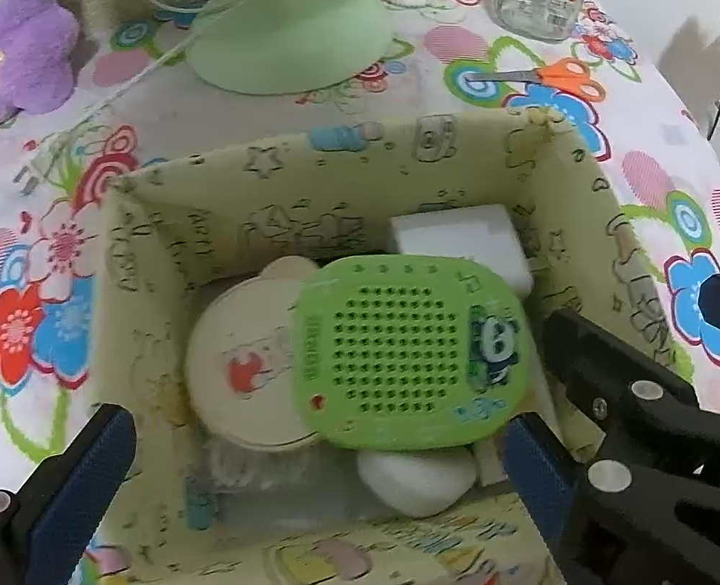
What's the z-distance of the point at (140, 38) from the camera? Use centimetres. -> 33.1 cm
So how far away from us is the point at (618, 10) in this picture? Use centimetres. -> 46.7 cm
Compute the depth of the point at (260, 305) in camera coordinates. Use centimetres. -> 18.2 cm
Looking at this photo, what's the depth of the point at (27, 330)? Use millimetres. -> 223 mm
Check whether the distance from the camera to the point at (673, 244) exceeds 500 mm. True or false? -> false
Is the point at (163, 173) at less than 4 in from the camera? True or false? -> false
